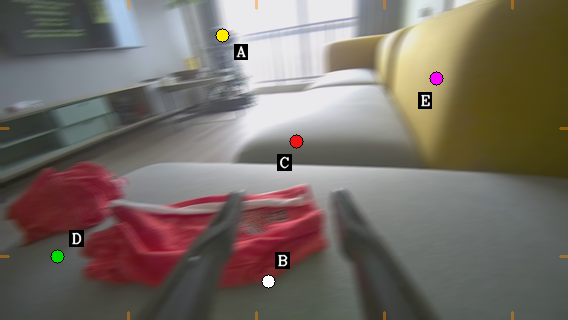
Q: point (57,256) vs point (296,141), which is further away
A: point (296,141)
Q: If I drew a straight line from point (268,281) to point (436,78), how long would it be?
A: ~62.5 centimetres
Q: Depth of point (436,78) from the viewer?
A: ~54.4 centimetres
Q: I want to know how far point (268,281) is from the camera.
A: ~23.3 centimetres
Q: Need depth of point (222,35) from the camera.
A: ~269.1 centimetres
